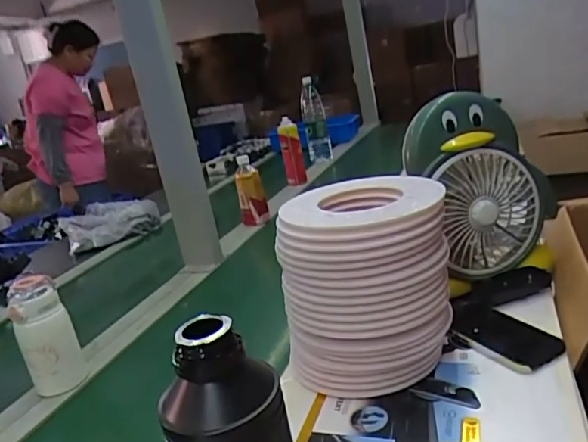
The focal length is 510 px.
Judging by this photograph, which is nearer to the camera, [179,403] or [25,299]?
[179,403]

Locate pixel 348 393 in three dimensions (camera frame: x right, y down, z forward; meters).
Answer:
(0.062, 0.197, 0.589)

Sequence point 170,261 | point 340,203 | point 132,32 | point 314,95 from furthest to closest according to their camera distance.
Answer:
point 314,95
point 170,261
point 132,32
point 340,203

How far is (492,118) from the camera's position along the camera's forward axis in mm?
735

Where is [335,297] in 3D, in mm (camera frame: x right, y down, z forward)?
(44, 81, 547)

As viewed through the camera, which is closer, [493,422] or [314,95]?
[493,422]

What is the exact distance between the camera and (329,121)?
224.9 centimetres

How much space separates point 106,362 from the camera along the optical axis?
0.850 m

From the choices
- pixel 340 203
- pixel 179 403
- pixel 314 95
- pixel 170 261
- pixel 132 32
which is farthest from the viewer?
pixel 314 95

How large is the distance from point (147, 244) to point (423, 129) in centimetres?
105.5

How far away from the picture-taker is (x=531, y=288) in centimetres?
73.4

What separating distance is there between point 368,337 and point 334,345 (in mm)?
40

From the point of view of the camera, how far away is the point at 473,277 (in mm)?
763

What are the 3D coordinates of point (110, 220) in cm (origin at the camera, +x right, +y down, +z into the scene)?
(-54.7, -0.1, 153.1)

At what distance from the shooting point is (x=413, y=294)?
1.798 feet

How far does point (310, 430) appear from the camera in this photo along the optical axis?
0.562 meters

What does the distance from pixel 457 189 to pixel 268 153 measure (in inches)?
75.90

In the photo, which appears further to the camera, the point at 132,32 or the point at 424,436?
the point at 132,32

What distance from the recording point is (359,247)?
52.6 centimetres

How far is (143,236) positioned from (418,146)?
1.019 metres

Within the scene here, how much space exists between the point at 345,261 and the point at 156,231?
1177mm

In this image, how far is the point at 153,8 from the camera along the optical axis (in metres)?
1.060

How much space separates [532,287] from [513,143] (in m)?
0.210
